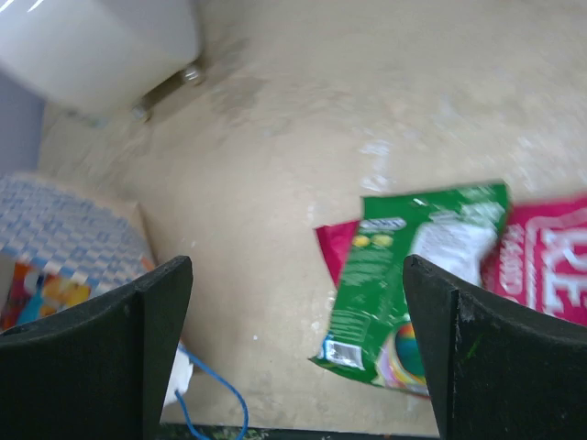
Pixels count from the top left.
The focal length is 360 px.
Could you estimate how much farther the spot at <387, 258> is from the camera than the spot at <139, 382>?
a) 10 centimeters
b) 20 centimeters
b
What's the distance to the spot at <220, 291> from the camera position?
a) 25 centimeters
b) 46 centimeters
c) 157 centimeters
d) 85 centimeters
b
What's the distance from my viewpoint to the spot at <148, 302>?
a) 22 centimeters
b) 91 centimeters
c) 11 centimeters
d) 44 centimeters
c
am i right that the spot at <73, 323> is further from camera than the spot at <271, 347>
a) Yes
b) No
b
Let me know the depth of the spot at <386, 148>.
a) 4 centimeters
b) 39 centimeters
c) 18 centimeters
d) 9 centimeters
b
